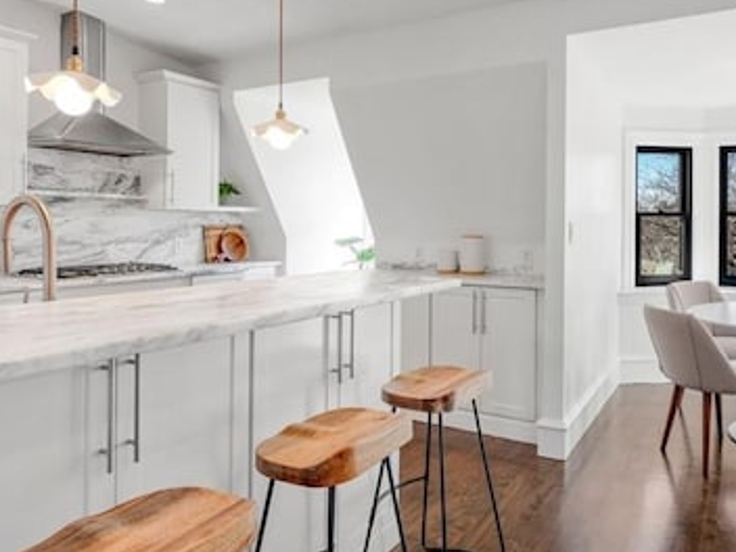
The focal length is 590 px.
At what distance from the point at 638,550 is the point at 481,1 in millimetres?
2900

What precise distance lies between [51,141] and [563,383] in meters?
3.47

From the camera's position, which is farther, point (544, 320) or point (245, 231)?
point (245, 231)

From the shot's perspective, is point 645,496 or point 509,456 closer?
point 645,496

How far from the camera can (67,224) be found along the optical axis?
449 centimetres

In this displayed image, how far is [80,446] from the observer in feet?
4.51

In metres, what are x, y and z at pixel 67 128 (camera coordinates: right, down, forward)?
(-1.91, -0.97, 4.00)

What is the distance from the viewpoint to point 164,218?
16.5ft

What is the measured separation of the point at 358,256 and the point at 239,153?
133 centimetres

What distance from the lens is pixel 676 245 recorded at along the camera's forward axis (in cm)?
480

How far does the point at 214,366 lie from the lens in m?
1.66

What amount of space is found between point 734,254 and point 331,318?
4162 millimetres

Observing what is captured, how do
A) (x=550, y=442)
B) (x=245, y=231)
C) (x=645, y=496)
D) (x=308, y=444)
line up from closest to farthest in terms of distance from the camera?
(x=308, y=444), (x=645, y=496), (x=550, y=442), (x=245, y=231)

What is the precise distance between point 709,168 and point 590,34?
2349 mm

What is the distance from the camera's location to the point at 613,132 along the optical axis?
4346 millimetres

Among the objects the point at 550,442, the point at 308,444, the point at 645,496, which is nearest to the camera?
the point at 308,444

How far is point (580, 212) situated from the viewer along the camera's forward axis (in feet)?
11.4

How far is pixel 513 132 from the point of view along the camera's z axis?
3428 millimetres

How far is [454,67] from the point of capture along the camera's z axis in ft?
11.7

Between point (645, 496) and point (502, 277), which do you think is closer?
point (645, 496)

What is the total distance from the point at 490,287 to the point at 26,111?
10.3 ft

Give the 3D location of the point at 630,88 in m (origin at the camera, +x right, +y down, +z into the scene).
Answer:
(1.98, -1.41, 4.15)

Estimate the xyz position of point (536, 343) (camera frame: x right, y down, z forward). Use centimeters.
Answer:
(99, 39, 338)
